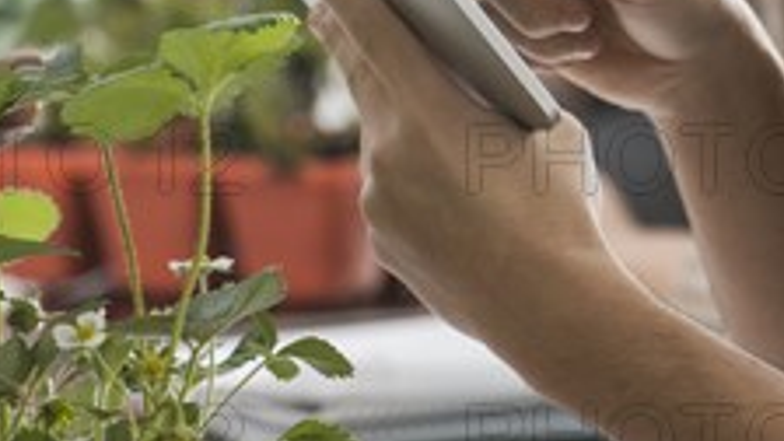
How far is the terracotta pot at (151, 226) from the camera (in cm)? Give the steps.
Endpoints: (150, 147), (151, 298)
Physical size ~ 8.8 cm
Size in pixels = sqrt((151 - 150)**2 + (298 - 147)**2) = 151 px
Focal length ~ 4840 px
Depth = focal length * physical size / size in pixels = 4840 * 8.8 / 151 = 282.1 cm
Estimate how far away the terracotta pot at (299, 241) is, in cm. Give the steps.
Endpoints: (221, 226), (365, 227)
Physical size ~ 8.5 cm
Size in pixels = sqrt((365 - 221)**2 + (227 - 226)**2) = 144 px
Depth = focal length * physical size / size in pixels = 4840 * 8.5 / 144 = 285.7 cm
